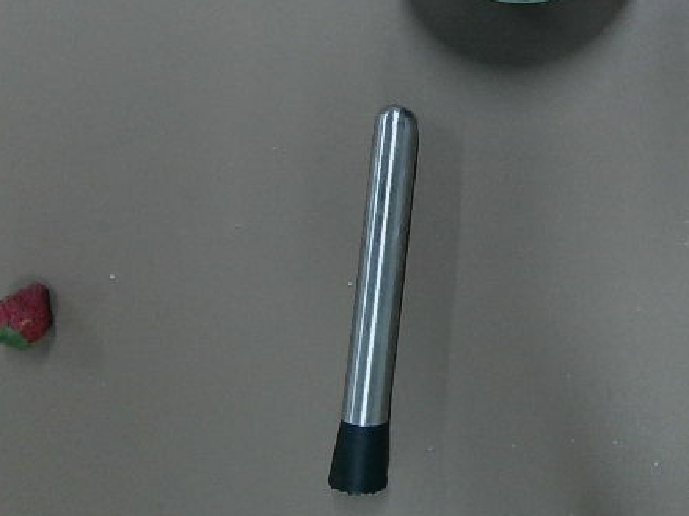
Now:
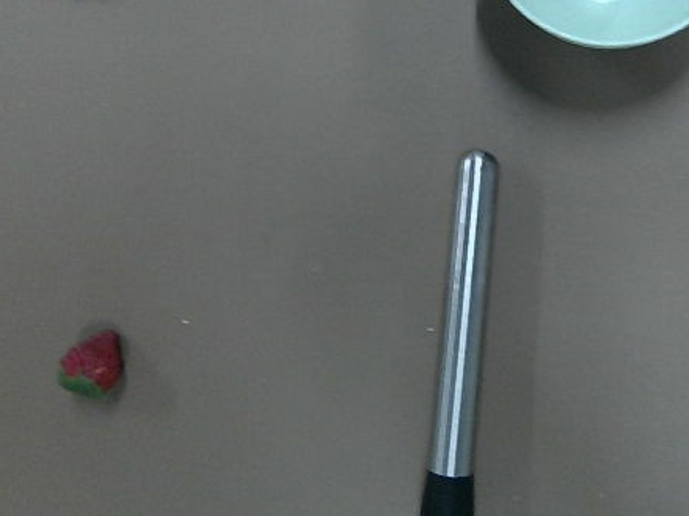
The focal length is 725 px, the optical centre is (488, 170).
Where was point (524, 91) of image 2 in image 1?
[445, 47]
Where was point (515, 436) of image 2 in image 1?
[432, 389]
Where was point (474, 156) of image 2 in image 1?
[392, 112]
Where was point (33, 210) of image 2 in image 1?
out of view
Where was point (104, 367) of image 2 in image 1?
[29, 319]
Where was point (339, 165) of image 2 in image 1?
[262, 121]
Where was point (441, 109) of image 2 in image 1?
[363, 65]
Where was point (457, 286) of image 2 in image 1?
[372, 240]
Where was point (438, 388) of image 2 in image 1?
[353, 340]
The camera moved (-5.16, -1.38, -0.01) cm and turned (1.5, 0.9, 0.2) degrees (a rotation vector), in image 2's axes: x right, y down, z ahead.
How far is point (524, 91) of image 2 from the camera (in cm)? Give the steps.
Same point in image 1: (445, 47)
Lens distortion: small
Corrected for the turn = (445, 47) rotated by (-1.5, -0.9, -0.2) degrees = (433, 66)
Parallax in x = 433 - 524 = -91 px
Pixels from centre = 433 - 488 = -55 px
Depth = (focal length × move right - pixels from centre × move ahead) / parallax = (725 × (-5.16) - (-55) × (-0.01)) / (-91) = (-3741 - 0.55) / (-91) = -3741.55 / (-91) = 41.1 cm
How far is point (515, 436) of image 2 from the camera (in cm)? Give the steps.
Same point in image 1: (432, 389)
Lens distortion: small
Corrected for the turn = (432, 389) rotated by (-1.5, -0.9, -0.2) degrees = (421, 410)
Parallax in x = 421 - 515 = -94 px
Pixels from centre = 421 - 488 = -67 px
Depth = (focal length × move right - pixels from centre × move ahead) / parallax = (725 × (-5.16) - (-67) × (-0.01)) / (-94) = (-3741 - 0.67) / (-94) = -3741.67 / (-94) = 39.8 cm
